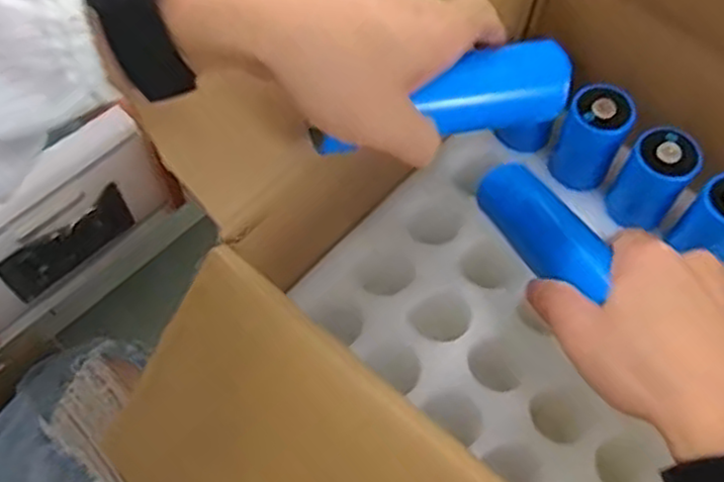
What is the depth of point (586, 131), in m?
0.461
